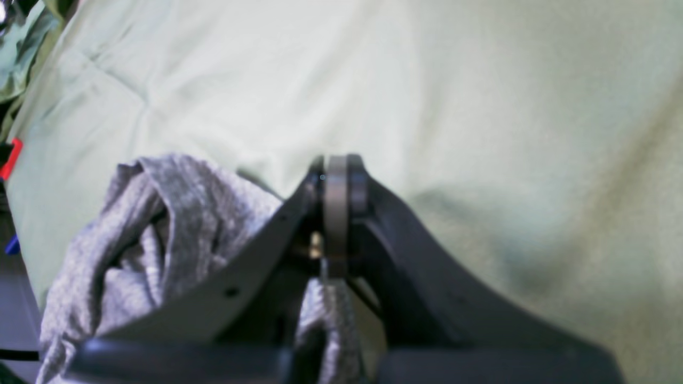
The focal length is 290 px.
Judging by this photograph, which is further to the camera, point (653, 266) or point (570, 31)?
point (570, 31)

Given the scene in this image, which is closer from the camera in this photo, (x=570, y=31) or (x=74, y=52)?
(x=570, y=31)

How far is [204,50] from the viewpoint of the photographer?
281 mm

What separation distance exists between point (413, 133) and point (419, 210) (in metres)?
0.045

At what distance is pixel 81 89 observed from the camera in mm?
348

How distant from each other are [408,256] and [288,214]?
3.6 cm

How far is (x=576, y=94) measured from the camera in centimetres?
13.8

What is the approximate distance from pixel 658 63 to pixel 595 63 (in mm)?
23

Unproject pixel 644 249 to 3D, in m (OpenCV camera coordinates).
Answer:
(0.117, 0.022, 0.111)

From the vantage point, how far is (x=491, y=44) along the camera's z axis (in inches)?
6.40

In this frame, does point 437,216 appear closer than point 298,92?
Yes

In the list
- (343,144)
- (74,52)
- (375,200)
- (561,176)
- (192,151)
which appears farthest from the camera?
(74,52)

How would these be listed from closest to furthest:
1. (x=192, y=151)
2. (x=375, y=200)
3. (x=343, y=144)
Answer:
1. (x=375, y=200)
2. (x=343, y=144)
3. (x=192, y=151)

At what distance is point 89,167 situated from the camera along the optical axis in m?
0.294

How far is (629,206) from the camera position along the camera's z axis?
11.7 cm

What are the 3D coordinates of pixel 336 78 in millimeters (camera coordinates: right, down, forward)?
(-4, -80, 205)

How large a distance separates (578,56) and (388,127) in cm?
9.8

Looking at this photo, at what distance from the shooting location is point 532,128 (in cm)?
14.1

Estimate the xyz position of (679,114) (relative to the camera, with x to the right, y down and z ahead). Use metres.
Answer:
(0.141, -0.033, 0.119)

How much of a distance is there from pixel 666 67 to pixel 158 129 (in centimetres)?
34.5

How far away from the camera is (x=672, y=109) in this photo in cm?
12.1

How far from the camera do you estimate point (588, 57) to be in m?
0.140

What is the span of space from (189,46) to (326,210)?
29.4 cm
